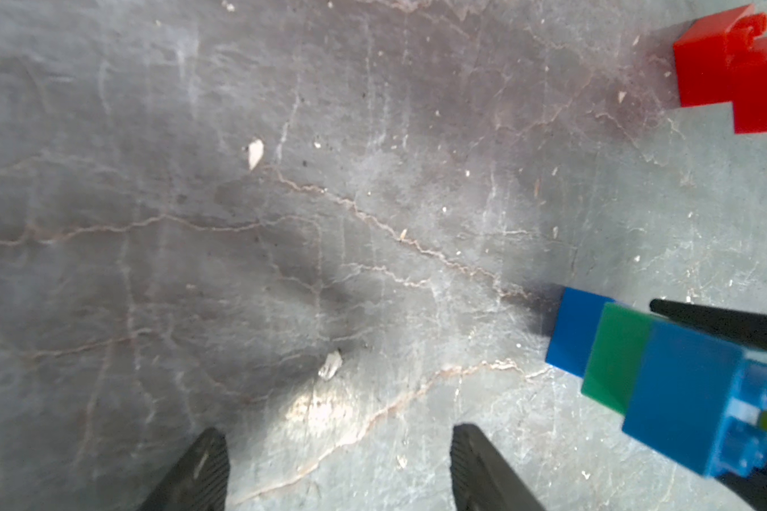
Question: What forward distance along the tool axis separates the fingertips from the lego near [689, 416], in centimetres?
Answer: 1.2 centimetres forward.

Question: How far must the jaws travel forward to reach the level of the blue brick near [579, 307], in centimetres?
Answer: Close to 6.5 centimetres.

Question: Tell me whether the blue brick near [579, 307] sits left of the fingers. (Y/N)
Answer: N

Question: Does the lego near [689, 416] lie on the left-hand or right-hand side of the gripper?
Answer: I'd say right.

